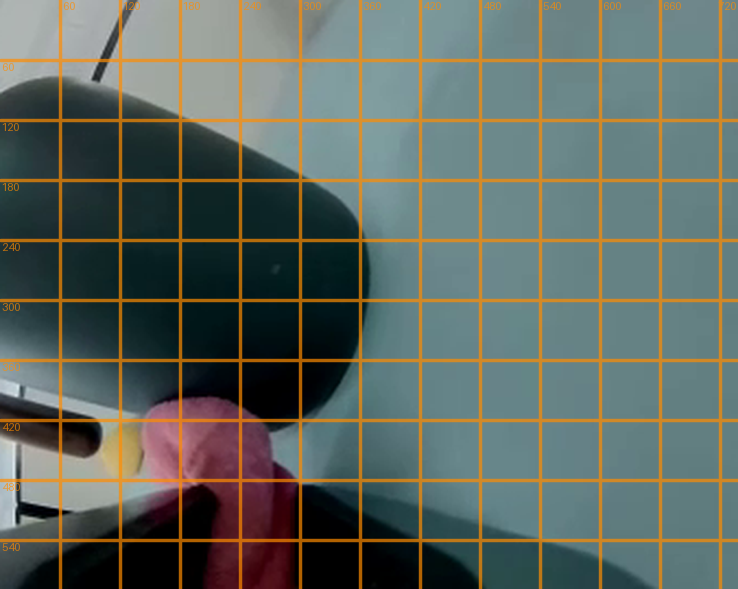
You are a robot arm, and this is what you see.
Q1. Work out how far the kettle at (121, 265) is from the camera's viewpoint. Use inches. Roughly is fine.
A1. 3

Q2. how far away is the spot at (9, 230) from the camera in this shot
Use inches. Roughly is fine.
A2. 2

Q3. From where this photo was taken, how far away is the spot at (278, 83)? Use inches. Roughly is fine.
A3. 16

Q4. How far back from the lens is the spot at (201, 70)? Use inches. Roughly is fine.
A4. 14

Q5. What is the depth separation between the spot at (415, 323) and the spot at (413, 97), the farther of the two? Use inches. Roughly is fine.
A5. 2

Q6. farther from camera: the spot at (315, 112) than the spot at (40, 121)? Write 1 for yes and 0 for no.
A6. 1

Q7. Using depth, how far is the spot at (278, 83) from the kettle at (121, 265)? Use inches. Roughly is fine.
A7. 18

